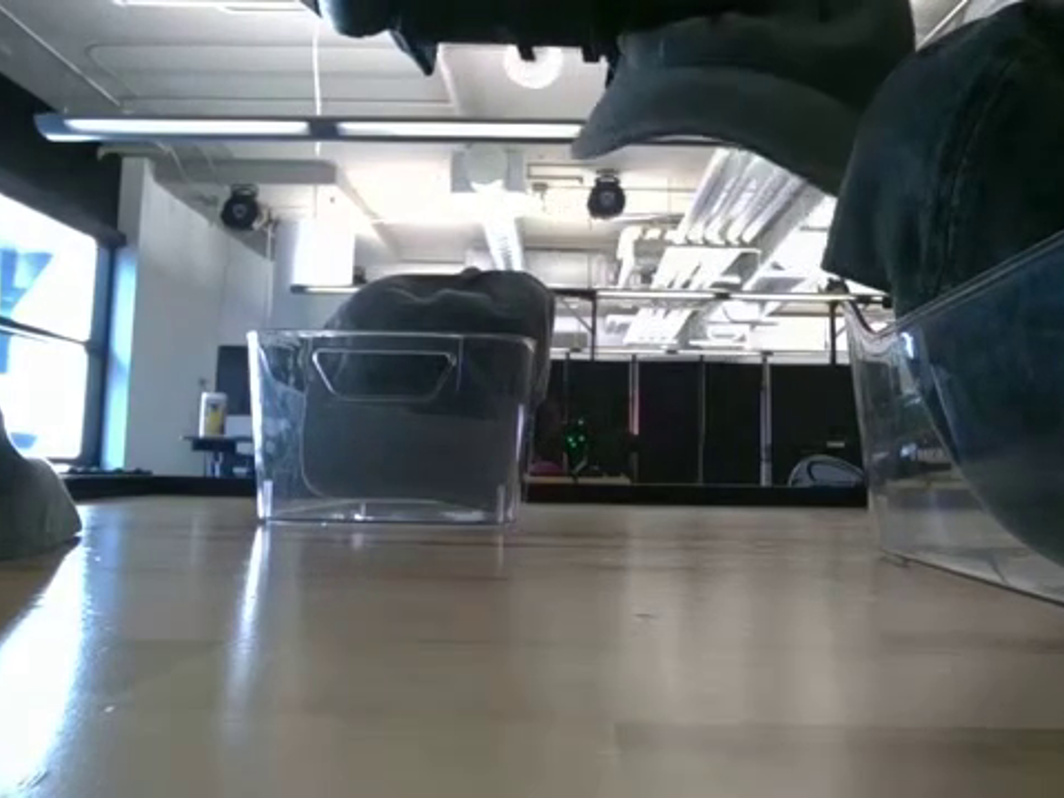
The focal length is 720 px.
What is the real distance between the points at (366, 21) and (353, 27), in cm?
1.1
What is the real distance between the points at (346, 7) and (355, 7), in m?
0.006
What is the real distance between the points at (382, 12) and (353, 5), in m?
0.02
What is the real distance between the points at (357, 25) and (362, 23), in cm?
0.4
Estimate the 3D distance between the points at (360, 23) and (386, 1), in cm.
2.3
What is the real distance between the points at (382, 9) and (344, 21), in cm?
2.5
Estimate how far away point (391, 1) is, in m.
0.46
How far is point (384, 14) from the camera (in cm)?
46.5
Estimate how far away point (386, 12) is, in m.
0.46
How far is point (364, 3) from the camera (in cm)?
44.5
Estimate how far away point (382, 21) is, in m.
0.47
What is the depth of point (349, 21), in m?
0.46
